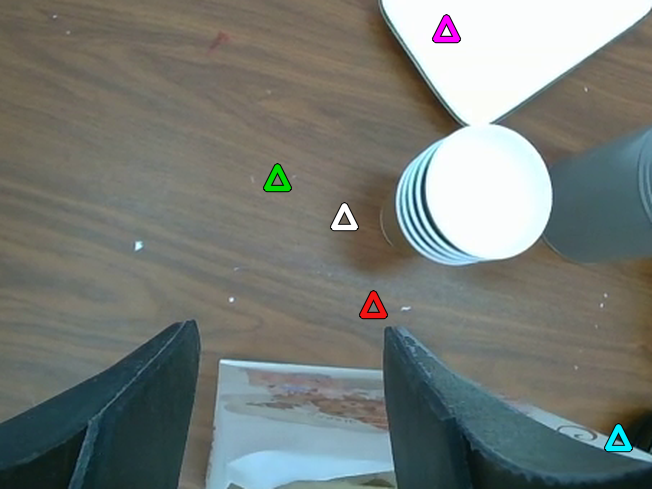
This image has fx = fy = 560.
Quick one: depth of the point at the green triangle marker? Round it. 49 cm
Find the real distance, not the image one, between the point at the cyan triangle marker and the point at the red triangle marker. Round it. 27 cm
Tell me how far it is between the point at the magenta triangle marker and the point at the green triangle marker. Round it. 20 cm
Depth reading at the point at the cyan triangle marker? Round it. 52 cm
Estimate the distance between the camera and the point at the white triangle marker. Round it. 49 cm
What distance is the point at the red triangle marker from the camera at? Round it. 49 cm
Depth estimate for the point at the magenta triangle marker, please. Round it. 50 cm
